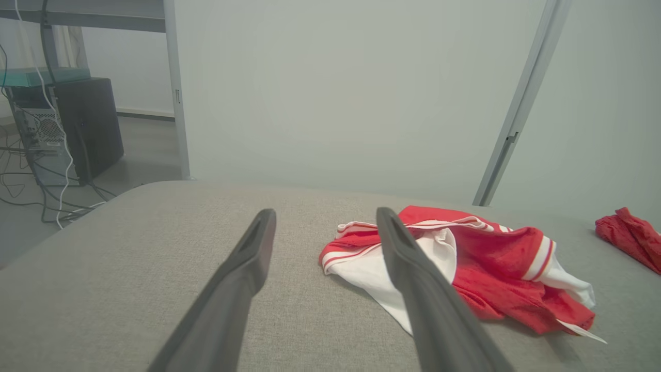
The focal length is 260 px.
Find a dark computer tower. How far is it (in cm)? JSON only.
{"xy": [81, 98], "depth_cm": 111.3}
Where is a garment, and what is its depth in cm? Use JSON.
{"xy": [506, 274], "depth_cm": 26.4}
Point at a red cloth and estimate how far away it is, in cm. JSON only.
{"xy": [497, 252], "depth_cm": 26.8}
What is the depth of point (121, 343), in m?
0.202
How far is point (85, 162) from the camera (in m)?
1.177
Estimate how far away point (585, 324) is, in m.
0.239
